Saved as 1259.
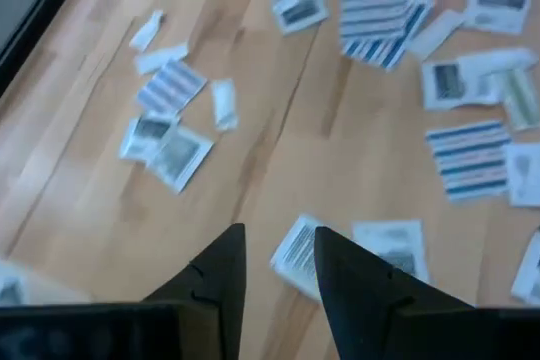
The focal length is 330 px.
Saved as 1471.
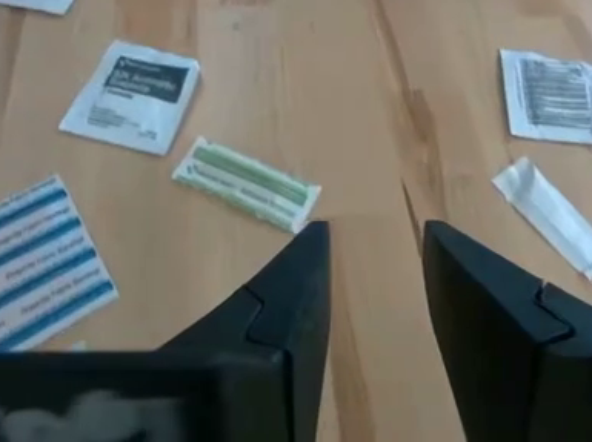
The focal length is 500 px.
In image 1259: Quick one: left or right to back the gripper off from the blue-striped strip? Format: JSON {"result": "left"}
